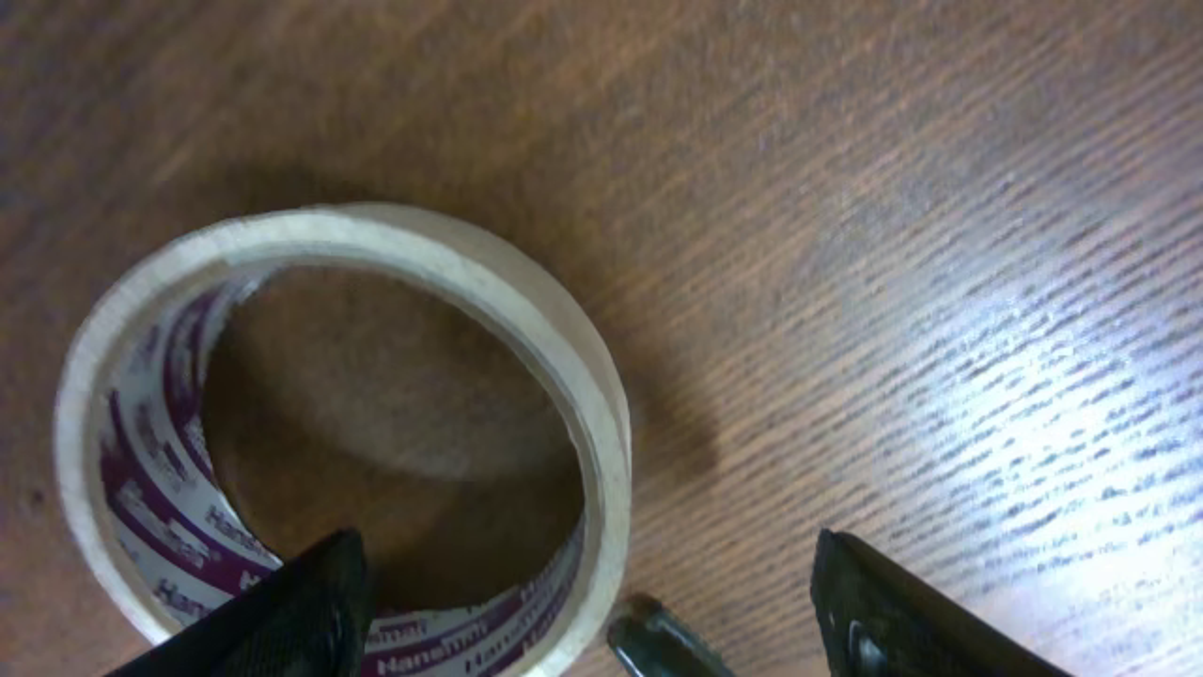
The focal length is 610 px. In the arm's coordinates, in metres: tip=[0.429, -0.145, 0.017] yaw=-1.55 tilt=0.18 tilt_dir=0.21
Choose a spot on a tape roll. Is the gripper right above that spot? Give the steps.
Tape roll: pixel (173, 553)
Spot straight below the gripper: (594, 560)
Gap right in the image ≈ -0.075 m
Gap up in the image ≈ -0.006 m
Image right, in the arm's axes = (cos(yaw), sin(yaw)) = (cos(-1.55), sin(-1.55)) = (0.021, -1.000)
Image up, in the arm's axes = (-sin(yaw), cos(yaw)) = (1.000, 0.021)
Move = gap right × image right + gap up × image up = -0.075 × (0.021, -1.000) + (-0.006) × (1.000, 0.021) = (-0.008, 0.075) m
Target = tip + move = (0.429, -0.145) + (-0.008, 0.075) = (0.421, -0.070) m
Length of the move = √((-0.008)² + 0.075²) = 0.075 m
Lined up (within 0.02 m)? 0.075 ≥ 0.02, so no
